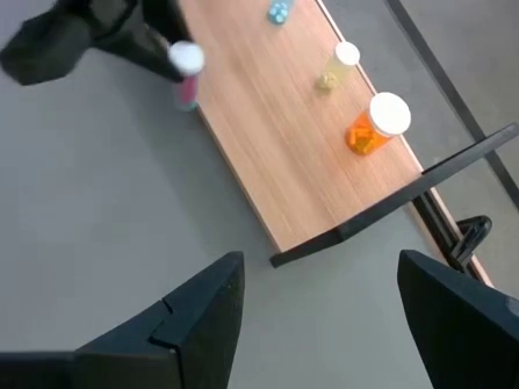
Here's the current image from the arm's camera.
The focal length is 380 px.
What's the remaining forward stroke to the pale yellow bottle at pixel (345, 59)?

30.5cm

Measure the sideways offset of the orange bottle at pixel (381, 123) from the jaws.

right by 7.3cm

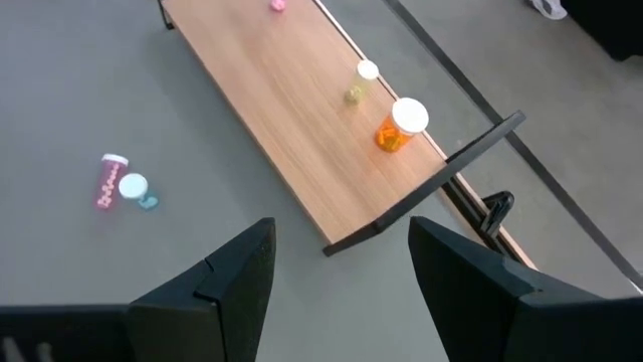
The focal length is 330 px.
What's the remaining forward stroke to the pink bottle at pixel (115, 162)?

27.1cm

Measure the sideways offset of the pink bottle at pixel (115, 162) from the jaws.

left by 25.2cm

